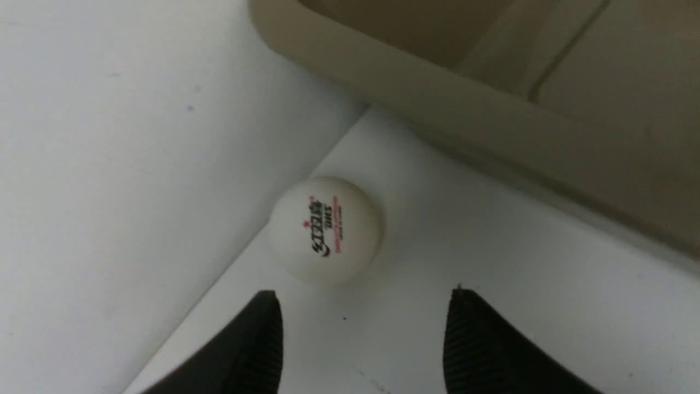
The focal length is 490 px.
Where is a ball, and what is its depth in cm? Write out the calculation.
Position in the image: (324, 227)
Edge pixels: (289, 189), (359, 271)
Size in the image = √((359 − 289)² + (271 − 189)²) = 108 px
True size ≈ 3.9 cm
Distance from the camera = focal length × true size / size in the image = 490 × 3.9 / 108 = 17.7 cm
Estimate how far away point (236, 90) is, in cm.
17.6
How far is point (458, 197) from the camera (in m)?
0.190
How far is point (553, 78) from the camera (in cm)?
20.2
